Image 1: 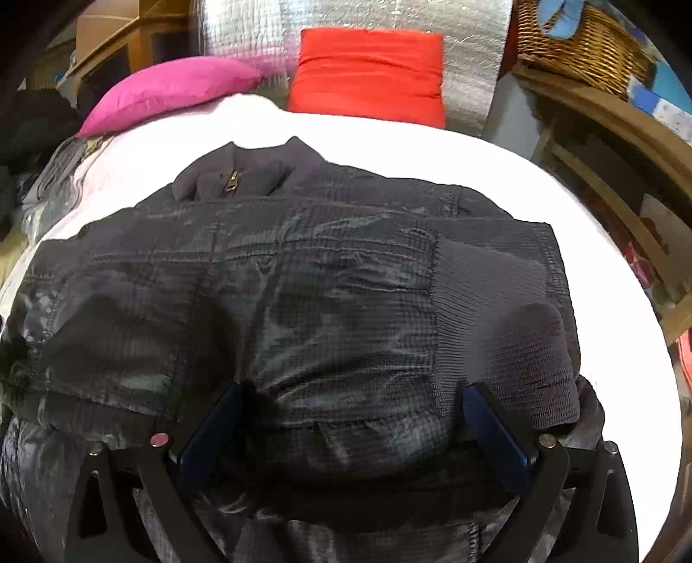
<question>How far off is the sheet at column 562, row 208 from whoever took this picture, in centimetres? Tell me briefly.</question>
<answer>Depth: 30.0cm.</answer>
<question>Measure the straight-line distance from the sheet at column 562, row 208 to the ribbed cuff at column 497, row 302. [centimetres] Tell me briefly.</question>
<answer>Just about 34.7cm.</answer>
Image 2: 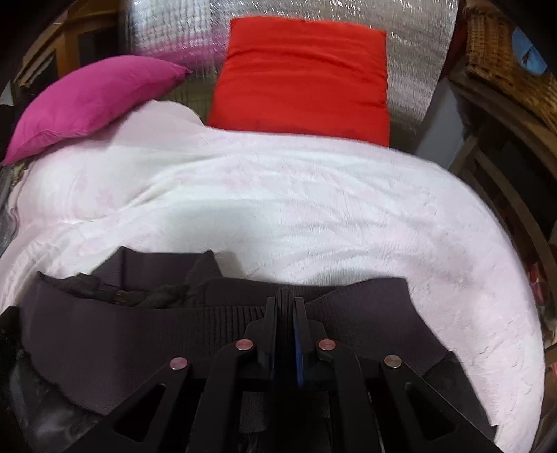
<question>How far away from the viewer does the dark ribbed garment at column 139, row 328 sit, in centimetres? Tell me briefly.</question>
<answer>Roughly 11.1cm.</answer>
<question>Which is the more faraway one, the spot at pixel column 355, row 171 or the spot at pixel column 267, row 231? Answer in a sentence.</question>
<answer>The spot at pixel column 355, row 171 is the farther one.</answer>
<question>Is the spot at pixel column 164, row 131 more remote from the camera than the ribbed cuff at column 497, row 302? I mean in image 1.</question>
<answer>Yes</answer>
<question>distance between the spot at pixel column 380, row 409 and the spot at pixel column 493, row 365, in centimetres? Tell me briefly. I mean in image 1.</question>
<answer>Roughly 5.8cm in a straight line.</answer>
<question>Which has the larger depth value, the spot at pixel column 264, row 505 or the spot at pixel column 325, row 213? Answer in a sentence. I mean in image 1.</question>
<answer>The spot at pixel column 325, row 213, it's more distant.</answer>
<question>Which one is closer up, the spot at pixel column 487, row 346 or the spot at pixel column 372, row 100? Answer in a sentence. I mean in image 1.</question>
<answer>The nearer one is the spot at pixel column 487, row 346.</answer>
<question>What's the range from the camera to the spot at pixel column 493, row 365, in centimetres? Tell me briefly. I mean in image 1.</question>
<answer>About 11.0cm from the camera.</answer>
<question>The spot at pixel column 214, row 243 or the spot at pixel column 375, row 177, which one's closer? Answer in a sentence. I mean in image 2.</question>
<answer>Pretty sure it's the spot at pixel column 214, row 243.</answer>
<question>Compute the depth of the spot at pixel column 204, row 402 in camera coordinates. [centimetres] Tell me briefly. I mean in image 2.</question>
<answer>Approximately 4.6cm.</answer>
